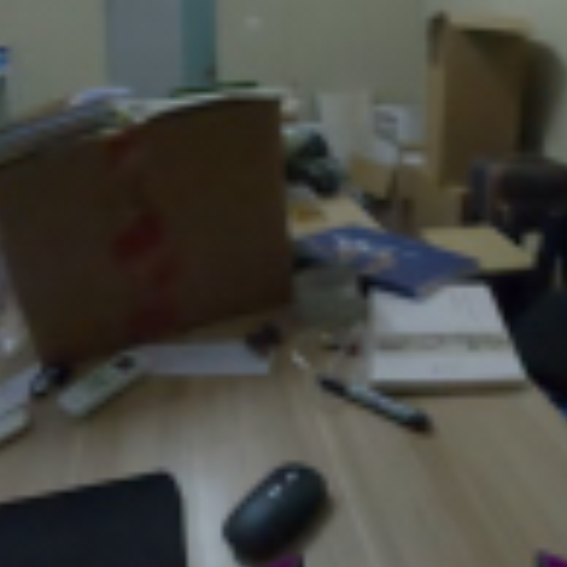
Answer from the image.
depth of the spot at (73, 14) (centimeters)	328.2
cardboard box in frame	Y.
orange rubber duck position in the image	Not in view.
